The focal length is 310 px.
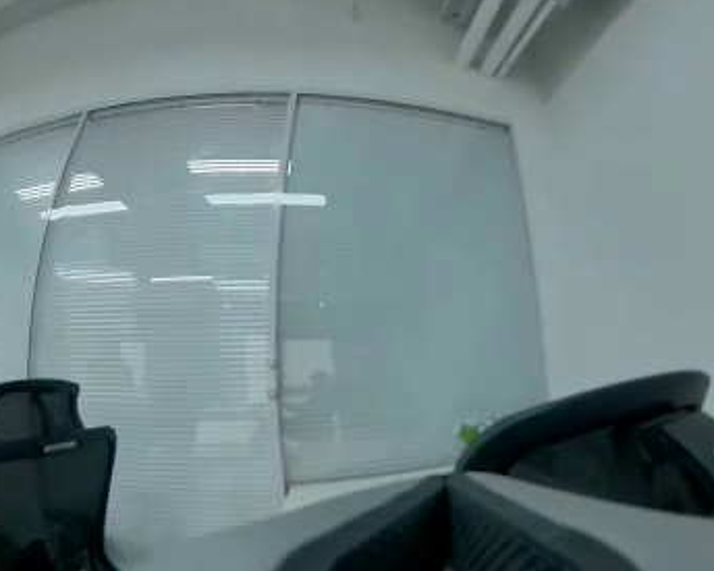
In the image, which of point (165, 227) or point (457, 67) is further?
point (457, 67)

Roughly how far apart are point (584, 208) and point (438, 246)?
74.2 centimetres

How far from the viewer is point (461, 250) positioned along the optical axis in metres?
1.226

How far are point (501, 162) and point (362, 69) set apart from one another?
817 mm

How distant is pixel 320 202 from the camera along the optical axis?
4.041ft

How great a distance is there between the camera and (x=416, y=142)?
4.416 feet

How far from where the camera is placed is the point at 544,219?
1.294 m

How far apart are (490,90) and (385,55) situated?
586mm

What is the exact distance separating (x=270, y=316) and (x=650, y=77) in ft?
5.673

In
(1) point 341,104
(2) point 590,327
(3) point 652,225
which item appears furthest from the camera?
(1) point 341,104

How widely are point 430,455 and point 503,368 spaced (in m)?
0.446

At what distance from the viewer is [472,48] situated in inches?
54.11

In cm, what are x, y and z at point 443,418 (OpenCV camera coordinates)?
(30.3, 48.7, 104.6)

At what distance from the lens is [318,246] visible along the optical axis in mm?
1185

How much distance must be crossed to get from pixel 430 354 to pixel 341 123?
1046mm

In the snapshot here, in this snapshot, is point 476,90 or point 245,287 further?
point 476,90

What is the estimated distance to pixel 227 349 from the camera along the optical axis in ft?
3.499

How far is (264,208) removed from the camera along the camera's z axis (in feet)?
3.966

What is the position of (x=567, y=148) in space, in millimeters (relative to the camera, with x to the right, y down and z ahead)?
(1030, -742, 1322)

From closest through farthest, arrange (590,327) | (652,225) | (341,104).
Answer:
(652,225), (590,327), (341,104)

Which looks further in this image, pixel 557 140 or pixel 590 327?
pixel 557 140

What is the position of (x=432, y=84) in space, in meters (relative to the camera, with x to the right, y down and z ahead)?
(0.337, -1.031, 1.442)

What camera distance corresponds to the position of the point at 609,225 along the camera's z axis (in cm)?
105.4
